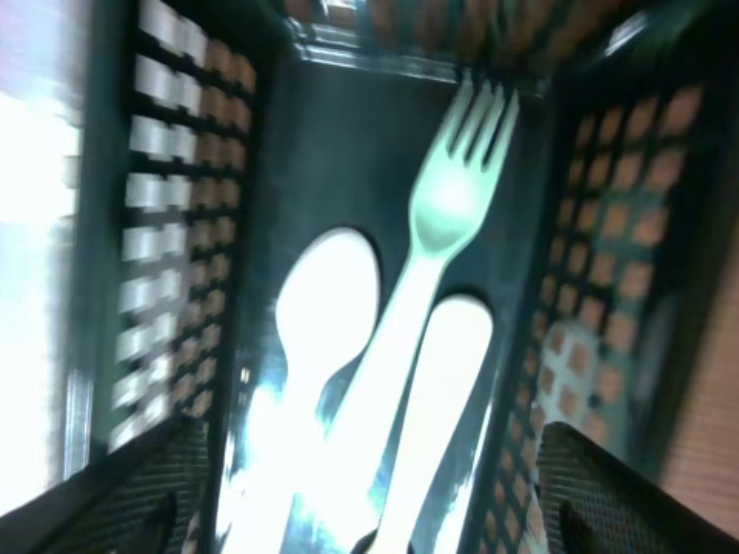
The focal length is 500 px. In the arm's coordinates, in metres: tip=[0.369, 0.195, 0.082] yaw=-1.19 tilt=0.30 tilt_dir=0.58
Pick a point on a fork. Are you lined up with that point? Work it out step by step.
Fork: at (453, 193)
Where the gripper would land: (382, 344)
Gap right in the picture ≈ 0.022 m
Gap up in the picture ≈ 0.053 m
Picture right, in the arm's axes = (cos(yaw), sin(yaw)) = (cos(-1.19), sin(-1.19)) = (0.372, -0.928)
Picture up, in the arm's axes = (-sin(yaw), cos(yaw)) = (0.928, 0.372)
Move = gap right * picture right + gap up * picture up = 0.022 * (0.372, -0.928) + 0.053 * (0.928, 0.372) = (0.057, -0.001) m
Goal = tip + move = (0.369, 0.195) + (0.057, -0.001) = (0.426, 0.194) m
Length of the move = sqrt(0.057^2 + (-0.001)^2) = 0.057 m
Lined up (within 0.02 m)? 0.057 >= 0.02, so no
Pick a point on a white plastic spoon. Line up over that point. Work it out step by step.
White plastic spoon: at (330, 293)
Where the gripper would land: (382, 344)
Gap right in the picture ≈ -0.019 m
Gap up in the picture ≈ 0.018 m
Picture right, in the arm's axes = (cos(yaw), sin(yaw)) = (cos(-1.19), sin(-1.19)) = (0.372, -0.928)
Picture up, in the arm's axes = (-sin(yaw), cos(yaw)) = (0.928, 0.372)
Move = gap right * picture right + gap up * picture up = -0.019 * (0.372, -0.928) + 0.018 * (0.928, 0.372) = (0.010, 0.024) m
Goal = tip + move = (0.369, 0.195) + (0.010, 0.024) = (0.379, 0.219) m
Length of the move = sqrt(0.010^2 + 0.024^2) = 0.026 m
Lined up before moving (within 0.02 m)? 0.026 >= 0.02, so no
